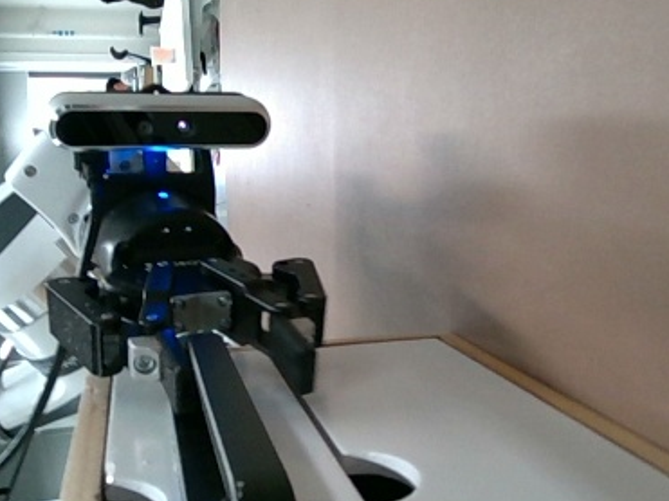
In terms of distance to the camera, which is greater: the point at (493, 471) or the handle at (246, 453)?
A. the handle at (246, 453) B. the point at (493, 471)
B. the point at (493, 471)
